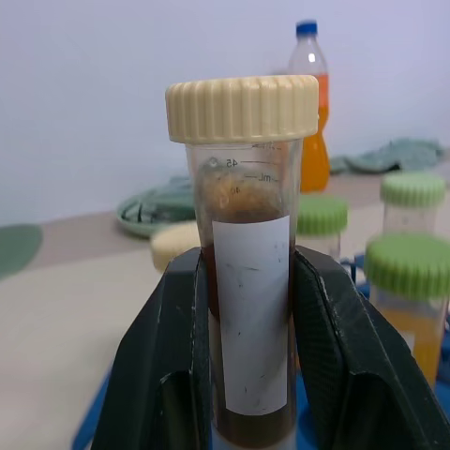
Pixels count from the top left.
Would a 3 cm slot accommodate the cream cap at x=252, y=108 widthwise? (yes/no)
yes
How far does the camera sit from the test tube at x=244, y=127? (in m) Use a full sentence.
The camera sees the test tube at x=244, y=127 at a depth of 0.073 m.
